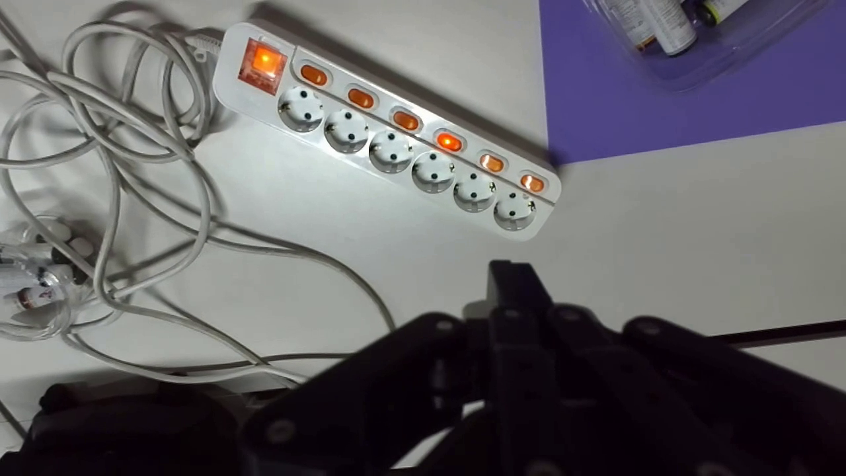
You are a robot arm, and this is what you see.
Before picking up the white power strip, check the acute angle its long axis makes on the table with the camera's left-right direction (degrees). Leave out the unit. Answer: 26
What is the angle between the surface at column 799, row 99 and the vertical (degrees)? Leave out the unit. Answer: 89
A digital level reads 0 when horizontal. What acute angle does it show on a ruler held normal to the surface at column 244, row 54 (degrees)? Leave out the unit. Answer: 86
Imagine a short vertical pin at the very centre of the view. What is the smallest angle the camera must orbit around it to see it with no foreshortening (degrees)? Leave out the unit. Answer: 62
